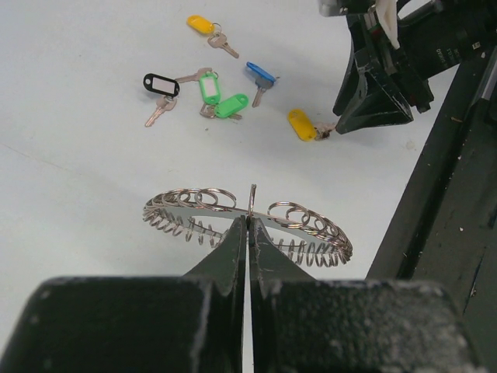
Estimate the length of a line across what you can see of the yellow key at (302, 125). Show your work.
True span ≈ 4.8 cm
Edge pixels: (292, 109), (311, 140)
Apparent span = √((311 − 292)² + (140 − 109)²) = 36 px
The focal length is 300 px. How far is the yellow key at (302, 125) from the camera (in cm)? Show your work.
Depth = focal length × true span ÷ apparent span = 300 × 4.8 ÷ 36 = 40.0 cm
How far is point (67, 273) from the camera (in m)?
0.330
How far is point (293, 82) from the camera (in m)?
0.408
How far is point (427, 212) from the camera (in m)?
0.360
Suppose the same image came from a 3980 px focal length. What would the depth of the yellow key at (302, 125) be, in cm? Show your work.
Depth = focal length × true span ÷ apparent span = 3980 × 4.8 ÷ 36 = 530.7 cm
